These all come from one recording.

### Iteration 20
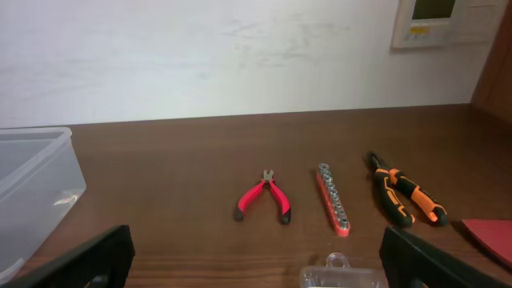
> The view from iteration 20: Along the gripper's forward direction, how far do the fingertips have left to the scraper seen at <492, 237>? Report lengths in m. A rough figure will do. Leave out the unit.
0.14

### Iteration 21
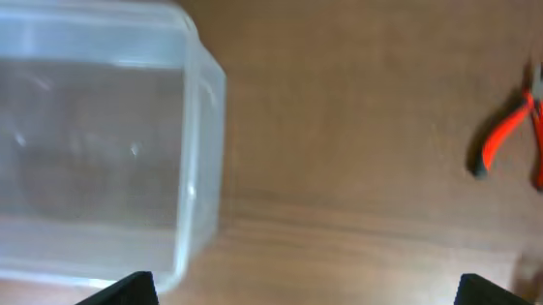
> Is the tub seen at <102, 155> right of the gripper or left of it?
left

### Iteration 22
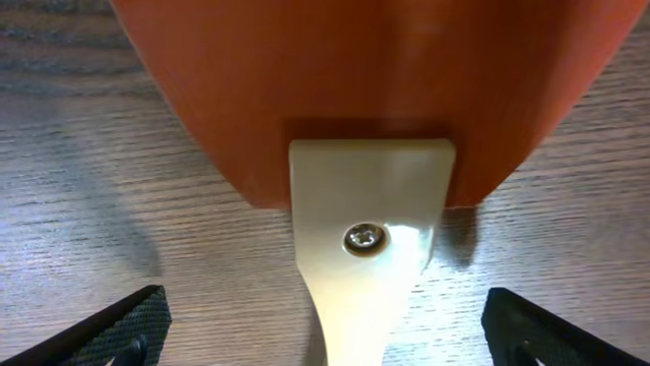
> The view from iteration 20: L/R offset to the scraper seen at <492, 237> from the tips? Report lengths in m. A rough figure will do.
0.26 to the right
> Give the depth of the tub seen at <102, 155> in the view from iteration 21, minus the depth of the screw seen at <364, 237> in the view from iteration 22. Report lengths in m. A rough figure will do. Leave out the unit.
0.23
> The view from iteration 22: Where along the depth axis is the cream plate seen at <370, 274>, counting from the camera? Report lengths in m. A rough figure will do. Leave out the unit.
0.08
